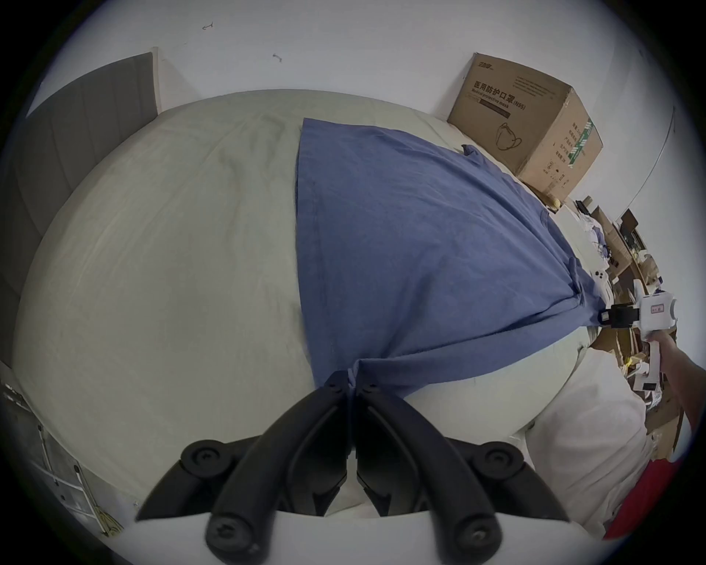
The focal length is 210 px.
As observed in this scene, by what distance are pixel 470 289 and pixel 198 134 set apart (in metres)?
0.53

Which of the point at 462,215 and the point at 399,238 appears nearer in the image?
the point at 399,238

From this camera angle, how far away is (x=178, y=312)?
0.12 metres

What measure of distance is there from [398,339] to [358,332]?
0.03 meters

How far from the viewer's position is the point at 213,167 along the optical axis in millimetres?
210

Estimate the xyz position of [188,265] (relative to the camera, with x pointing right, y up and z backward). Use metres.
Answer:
(-0.136, 0.015, -0.137)

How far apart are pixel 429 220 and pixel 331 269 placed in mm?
133

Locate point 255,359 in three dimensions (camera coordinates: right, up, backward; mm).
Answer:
(-63, -49, -119)

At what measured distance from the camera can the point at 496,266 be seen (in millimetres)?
214

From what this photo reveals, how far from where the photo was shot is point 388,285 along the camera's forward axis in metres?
0.17

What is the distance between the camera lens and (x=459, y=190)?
285 mm

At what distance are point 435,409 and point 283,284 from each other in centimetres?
15.3

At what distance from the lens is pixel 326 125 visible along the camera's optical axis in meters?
0.32

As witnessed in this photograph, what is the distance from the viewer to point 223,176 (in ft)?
0.66

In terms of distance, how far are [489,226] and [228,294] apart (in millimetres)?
321

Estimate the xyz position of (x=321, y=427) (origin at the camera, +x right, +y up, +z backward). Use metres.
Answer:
(-0.012, -0.052, -0.064)

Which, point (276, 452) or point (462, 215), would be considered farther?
point (462, 215)

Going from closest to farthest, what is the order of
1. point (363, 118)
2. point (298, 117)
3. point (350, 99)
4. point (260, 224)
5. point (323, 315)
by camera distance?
point (323, 315) → point (260, 224) → point (298, 117) → point (363, 118) → point (350, 99)

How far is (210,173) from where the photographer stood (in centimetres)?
20.1

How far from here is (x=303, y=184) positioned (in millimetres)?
212

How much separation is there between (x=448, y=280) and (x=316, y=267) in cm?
12.1

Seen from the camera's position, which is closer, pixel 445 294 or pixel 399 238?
pixel 445 294

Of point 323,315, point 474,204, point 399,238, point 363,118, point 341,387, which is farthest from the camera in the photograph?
point 363,118
